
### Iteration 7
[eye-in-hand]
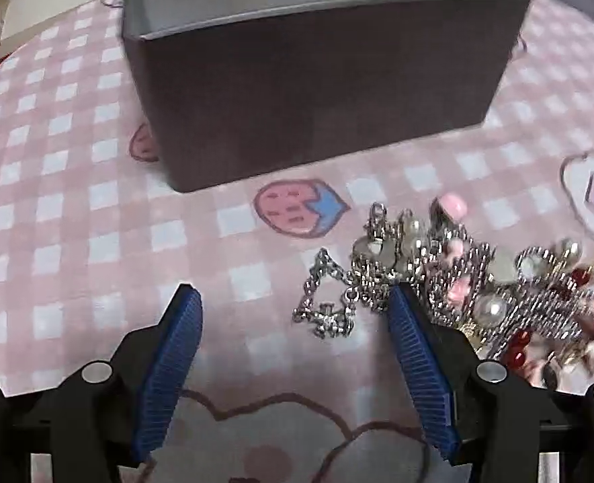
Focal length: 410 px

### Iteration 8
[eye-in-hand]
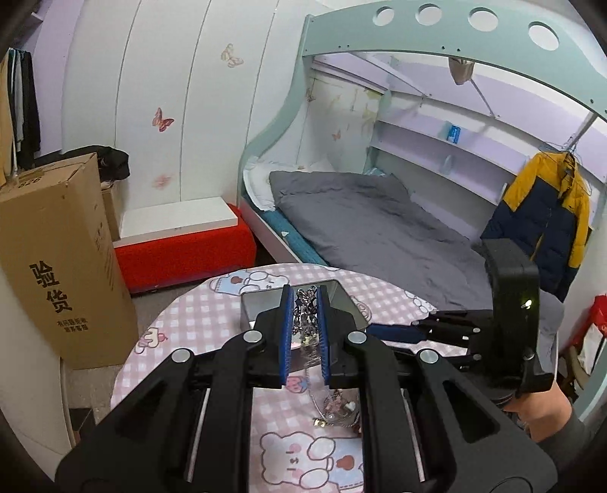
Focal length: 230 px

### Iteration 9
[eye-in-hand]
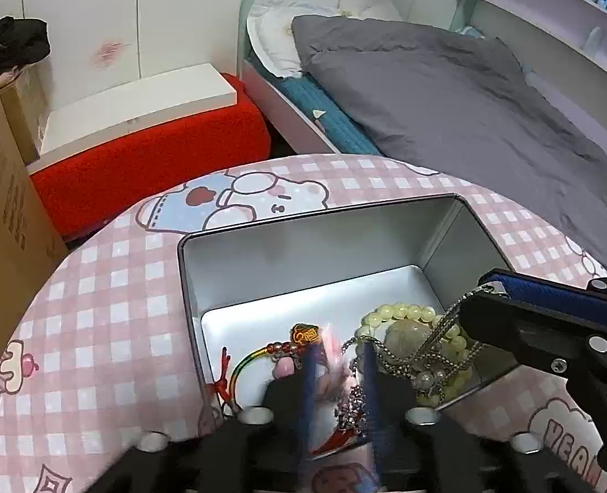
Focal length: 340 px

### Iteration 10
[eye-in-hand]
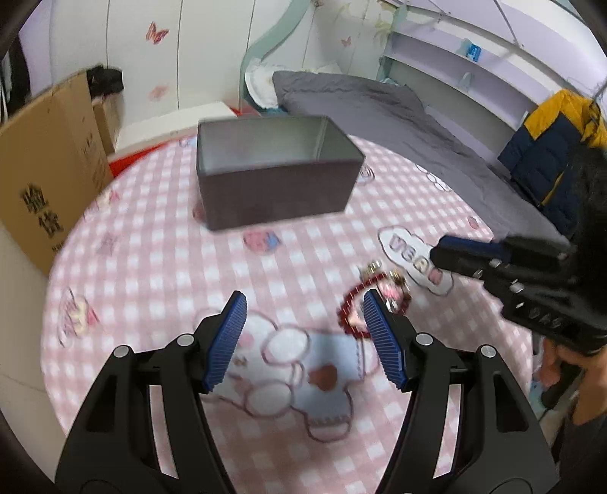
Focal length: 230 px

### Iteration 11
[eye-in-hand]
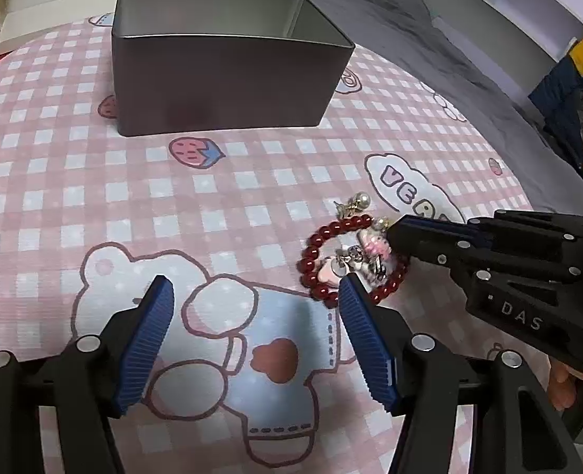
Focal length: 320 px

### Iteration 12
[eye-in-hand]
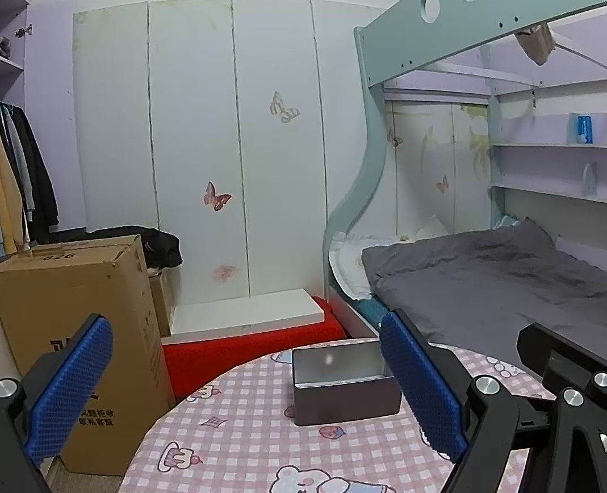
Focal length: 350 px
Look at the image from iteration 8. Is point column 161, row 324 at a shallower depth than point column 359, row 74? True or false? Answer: true
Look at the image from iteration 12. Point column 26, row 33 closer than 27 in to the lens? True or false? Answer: false
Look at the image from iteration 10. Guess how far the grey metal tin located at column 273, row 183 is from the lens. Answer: 7.1 in
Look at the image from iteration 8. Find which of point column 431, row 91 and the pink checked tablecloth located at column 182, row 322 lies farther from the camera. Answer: point column 431, row 91
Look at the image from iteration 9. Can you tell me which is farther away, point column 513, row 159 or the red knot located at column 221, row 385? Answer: point column 513, row 159
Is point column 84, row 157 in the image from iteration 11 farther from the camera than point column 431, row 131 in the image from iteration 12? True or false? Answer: false
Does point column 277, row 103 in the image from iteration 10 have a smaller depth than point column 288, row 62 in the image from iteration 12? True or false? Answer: true
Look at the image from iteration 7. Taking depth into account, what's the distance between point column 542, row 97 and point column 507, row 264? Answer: 4.3 in
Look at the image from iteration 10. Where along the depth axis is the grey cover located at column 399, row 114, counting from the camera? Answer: 42.9 in
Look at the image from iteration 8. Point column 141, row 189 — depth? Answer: 41.9 in
